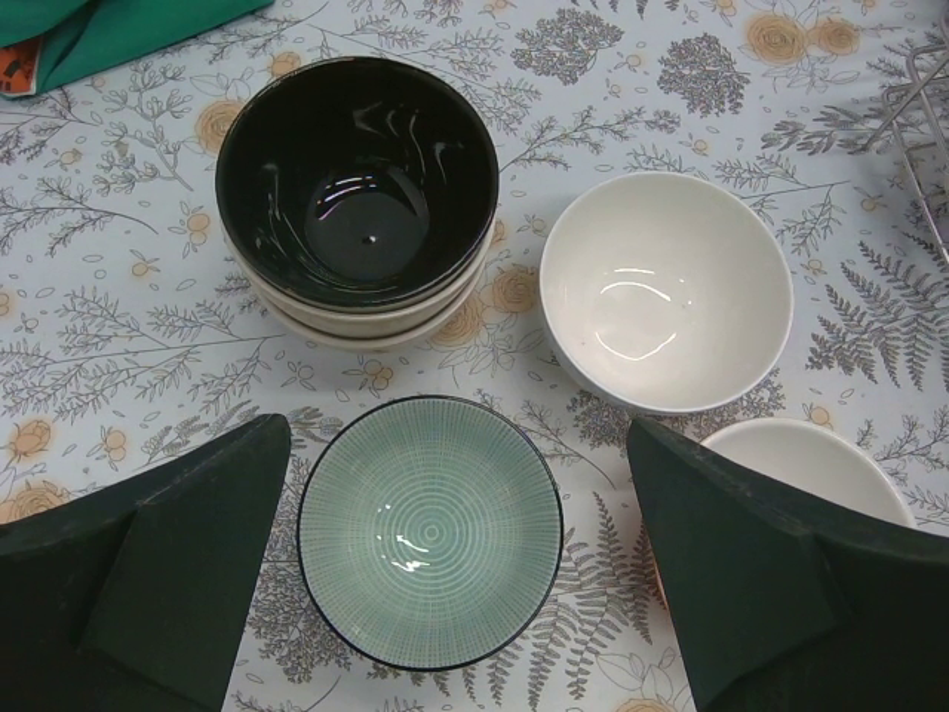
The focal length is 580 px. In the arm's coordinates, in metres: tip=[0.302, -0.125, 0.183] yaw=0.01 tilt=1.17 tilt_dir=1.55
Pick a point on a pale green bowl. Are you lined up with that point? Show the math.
Pale green bowl: pixel (430, 527)
Spot straight below the gripper: (444, 483)
Gap right in the picture ≈ -0.007 m
Gap up in the picture ≈ -0.022 m
Picture right, in the arm's axes = (cos(yaw), sin(yaw)) = (cos(0.01), sin(0.01)) = (1.000, 0.010)
Picture up, in the arm's axes = (-sin(yaw), cos(yaw)) = (-0.010, 1.000)
Move = gap right × picture right + gap up × picture up = -0.007 × (1.000, 0.010) + (-0.022) × (-0.010, 1.000) = (-0.007, -0.022) m
New position = tip + move = (0.302, -0.125) + (-0.007, -0.022) = (0.295, -0.147) m
Length of the move = √((-0.007)² + (-0.022)²) = 0.023 m
Lined up (within 0.02 m)? 0.023 ≥ 0.02, so no
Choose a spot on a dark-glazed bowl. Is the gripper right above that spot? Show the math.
Dark-glazed bowl: pixel (358, 184)
Spot straight below the gripper: (444, 483)
Gap right in the picture ≈ -0.044 m
Gap up in the picture ≈ 0.131 m
Picture right, in the arm's axes = (cos(yaw), sin(yaw)) = (cos(0.01), sin(0.01)) = (1.000, 0.010)
Picture up, in the arm's axes = (-sin(yaw), cos(yaw)) = (-0.010, 1.000)
Move = gap right × picture right + gap up × picture up = -0.044 × (1.000, 0.010) + 0.131 × (-0.010, 1.000) = (-0.045, 0.131) m
New position = tip + move = (0.302, -0.125) + (-0.045, 0.131) = (0.257, 0.006) m
Length of the move = √((-0.045)² + 0.131²) = 0.139 m
Lined up (within 0.02 m)? 0.139 ≥ 0.02, so no
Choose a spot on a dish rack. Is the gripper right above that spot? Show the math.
Dish rack: pixel (921, 152)
Spot straight below the gripper: (444, 483)
Gap right in the picture ≈ 0.296 m
Gap up in the picture ≈ 0.203 m
Picture right, in the arm's axes = (cos(yaw), sin(yaw)) = (cos(0.01), sin(0.01)) = (1.000, 0.010)
Picture up, in the arm's axes = (-sin(yaw), cos(yaw)) = (-0.010, 1.000)
Move = gap right × picture right + gap up × picture up = 0.296 × (1.000, 0.010) + 0.203 × (-0.010, 1.000) = (0.294, 0.206) m
New position = tip + move = (0.302, -0.125) + (0.294, 0.206) = (0.596, 0.081) m
Length of the move = √(0.294² + 0.206²) = 0.359 m
Lined up (within 0.02 m)? 0.359 ≥ 0.02, so no
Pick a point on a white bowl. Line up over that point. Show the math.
White bowl: pixel (668, 297)
Spot straight below the gripper: (444, 483)
Gap right in the picture ≈ 0.118 m
Gap up in the picture ≈ 0.096 m
Picture right, in the arm's axes = (cos(yaw), sin(yaw)) = (cos(0.01), sin(0.01)) = (1.000, 0.010)
Picture up, in the arm's axes = (-sin(yaw), cos(yaw)) = (-0.010, 1.000)
Move = gap right × picture right + gap up × picture up = 0.118 × (1.000, 0.010) + 0.096 × (-0.010, 1.000) = (0.117, 0.097) m
New position = tip + move = (0.302, -0.125) + (0.117, 0.097) = (0.419, -0.028) m
Length of the move = √(0.117² + 0.097²) = 0.152 m
Lined up before moving (within 0.02 m)? 0.152 ≥ 0.02, so no
